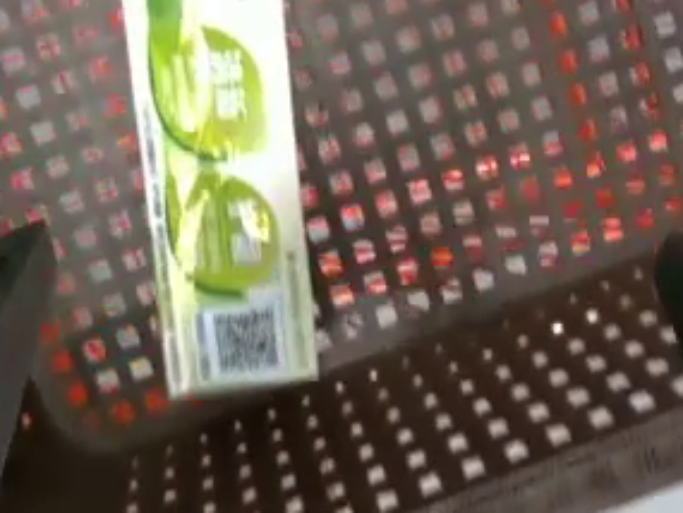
1. Range to the point at (444, 20)? Tell me briefly.
About 254 millimeters from the camera.
2. Which of these is closer to the viewer: the point at (597, 92) or the point at (216, 106)? Tell me briefly.
The point at (216, 106), it seems.
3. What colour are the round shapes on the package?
The round shapes are green.
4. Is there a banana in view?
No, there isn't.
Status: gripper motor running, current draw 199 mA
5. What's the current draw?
It's 199 mA.
6. Need depth of the box at (214, 133) from the camera. Tell me briefly.
Approximately 184 millimeters.
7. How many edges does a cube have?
A cube has 12 edges.
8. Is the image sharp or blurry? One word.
Blurry
